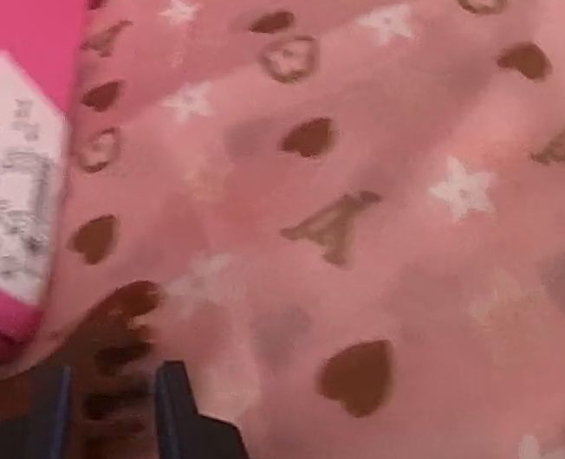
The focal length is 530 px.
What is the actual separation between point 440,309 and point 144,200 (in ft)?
0.328

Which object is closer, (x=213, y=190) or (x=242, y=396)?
(x=242, y=396)

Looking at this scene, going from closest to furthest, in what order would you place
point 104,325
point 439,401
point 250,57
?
point 439,401 < point 104,325 < point 250,57

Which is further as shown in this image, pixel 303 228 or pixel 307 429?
pixel 303 228

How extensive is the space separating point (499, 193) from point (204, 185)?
9.0cm

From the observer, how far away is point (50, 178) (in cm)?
17.3

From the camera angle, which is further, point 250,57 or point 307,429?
point 250,57

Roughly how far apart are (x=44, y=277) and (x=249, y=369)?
0.077 metres

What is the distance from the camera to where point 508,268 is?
12.7cm

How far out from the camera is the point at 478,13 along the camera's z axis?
0.176m

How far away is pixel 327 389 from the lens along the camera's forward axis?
0.122m

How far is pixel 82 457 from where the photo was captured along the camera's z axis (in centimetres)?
12.3

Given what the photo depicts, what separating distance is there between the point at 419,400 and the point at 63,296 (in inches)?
4.37

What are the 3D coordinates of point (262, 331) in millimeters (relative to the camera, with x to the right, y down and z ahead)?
(-5, 25, 134)

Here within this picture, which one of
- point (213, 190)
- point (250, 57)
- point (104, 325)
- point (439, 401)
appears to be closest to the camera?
point (439, 401)

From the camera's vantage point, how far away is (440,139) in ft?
0.499

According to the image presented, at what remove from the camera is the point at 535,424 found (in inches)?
4.14

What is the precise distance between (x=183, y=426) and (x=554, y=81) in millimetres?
148

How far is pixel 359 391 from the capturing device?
0.120 meters

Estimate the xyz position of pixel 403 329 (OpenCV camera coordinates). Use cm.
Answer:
(3.0, 2.3, 12.6)

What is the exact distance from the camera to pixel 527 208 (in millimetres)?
134

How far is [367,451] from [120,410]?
64 millimetres

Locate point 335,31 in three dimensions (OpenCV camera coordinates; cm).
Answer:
(2.3, -7.2, 18.8)
